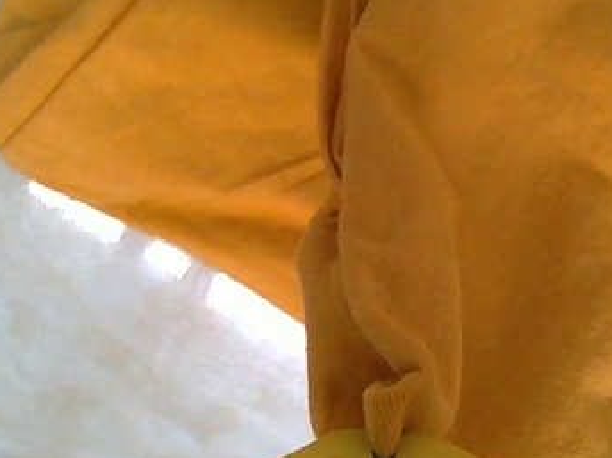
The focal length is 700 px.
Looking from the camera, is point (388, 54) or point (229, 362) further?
point (229, 362)

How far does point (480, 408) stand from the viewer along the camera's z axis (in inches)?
6.08

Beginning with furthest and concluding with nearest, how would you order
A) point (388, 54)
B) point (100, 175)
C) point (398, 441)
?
point (100, 175) → point (388, 54) → point (398, 441)

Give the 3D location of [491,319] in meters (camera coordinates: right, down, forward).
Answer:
(0.042, 0.020, 0.155)

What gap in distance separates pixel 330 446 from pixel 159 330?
10.3cm

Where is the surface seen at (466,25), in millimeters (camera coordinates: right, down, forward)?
(33, -41, 139)

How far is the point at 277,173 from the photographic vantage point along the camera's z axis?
158 mm

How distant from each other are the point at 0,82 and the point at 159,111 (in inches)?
1.25

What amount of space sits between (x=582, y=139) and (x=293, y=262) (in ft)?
0.232

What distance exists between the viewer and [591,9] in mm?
140

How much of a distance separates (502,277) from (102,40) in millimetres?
99

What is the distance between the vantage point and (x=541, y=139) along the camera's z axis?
0.485 ft

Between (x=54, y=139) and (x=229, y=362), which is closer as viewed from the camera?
(x=54, y=139)

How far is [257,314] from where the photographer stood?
181 millimetres

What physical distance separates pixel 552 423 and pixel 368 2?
0.099 meters

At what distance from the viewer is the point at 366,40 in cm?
13.7

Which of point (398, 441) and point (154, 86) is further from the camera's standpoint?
point (154, 86)

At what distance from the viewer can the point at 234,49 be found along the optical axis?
0.148m

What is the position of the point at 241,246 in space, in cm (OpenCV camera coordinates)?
(-1.4, 0.4, 16.6)

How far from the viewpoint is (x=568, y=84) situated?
0.144 metres

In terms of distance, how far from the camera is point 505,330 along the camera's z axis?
155 mm

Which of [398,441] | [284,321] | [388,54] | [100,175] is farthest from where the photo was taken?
[284,321]

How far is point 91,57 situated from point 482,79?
0.081 m
